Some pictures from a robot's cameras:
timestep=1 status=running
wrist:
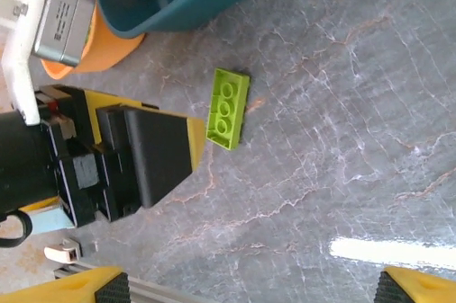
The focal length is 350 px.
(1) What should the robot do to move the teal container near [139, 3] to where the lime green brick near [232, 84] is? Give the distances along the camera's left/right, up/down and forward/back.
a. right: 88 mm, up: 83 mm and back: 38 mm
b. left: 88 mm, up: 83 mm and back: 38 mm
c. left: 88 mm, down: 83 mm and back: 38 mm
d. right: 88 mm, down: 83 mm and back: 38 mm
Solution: d. right: 88 mm, down: 83 mm and back: 38 mm
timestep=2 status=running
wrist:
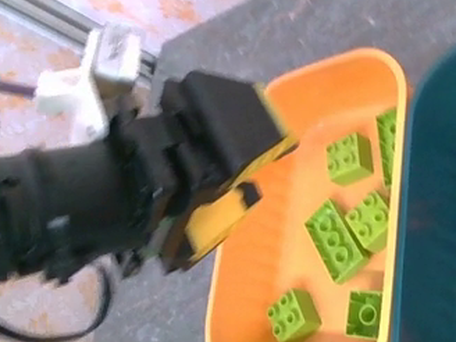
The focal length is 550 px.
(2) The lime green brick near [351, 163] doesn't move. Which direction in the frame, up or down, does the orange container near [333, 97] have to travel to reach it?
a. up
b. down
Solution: b. down
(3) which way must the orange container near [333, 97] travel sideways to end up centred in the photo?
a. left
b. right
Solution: a. left
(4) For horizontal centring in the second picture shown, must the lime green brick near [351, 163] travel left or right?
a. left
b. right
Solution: a. left
